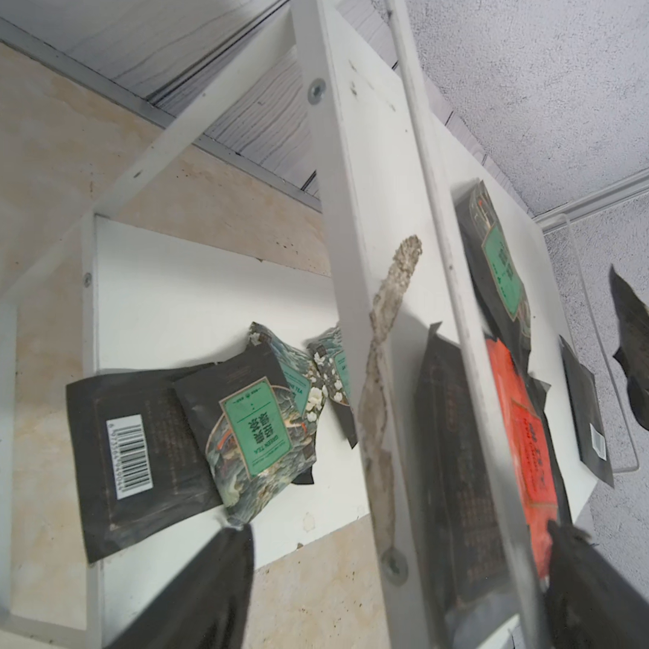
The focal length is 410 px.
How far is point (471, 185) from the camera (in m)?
0.213
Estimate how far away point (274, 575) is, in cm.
42.3
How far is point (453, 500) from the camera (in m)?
0.107
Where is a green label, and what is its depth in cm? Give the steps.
Location: (251, 406)
Edge pixels: (243, 389), (273, 463)
Size in the image = sqrt((273 - 243)**2 + (463 - 389)**2) = 80 px
Real size ~ 4.9 cm
Distance = focal length * real size / size in the image = 410 * 4.9 / 80 = 25.1 cm
